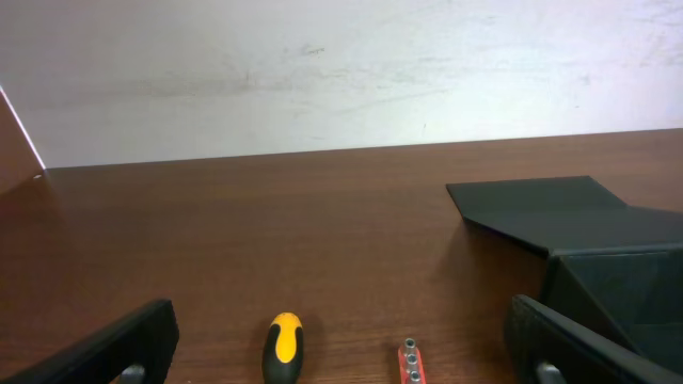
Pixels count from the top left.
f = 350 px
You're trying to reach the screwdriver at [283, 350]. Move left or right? left
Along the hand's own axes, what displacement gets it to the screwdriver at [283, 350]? 4.1 cm left, 13.6 cm down and 10.0 cm forward
